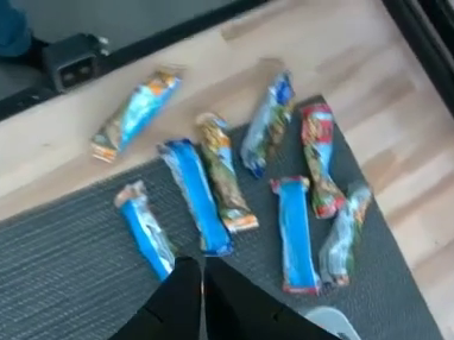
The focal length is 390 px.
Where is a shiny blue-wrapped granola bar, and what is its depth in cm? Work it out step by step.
Pixel: (178, 152)
Opposite edges: (173, 140), (223, 254)
Size in pixels = sqrt((223 - 173)^2 + (254 - 140)^2) = 124 px
Real size ≈ 13.1 cm
Depth = focal length * real size / size in pixels = 390 * 13.1 / 124 = 41.2 cm
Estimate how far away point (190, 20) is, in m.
0.46
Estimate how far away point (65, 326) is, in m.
0.38
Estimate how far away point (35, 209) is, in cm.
38.7
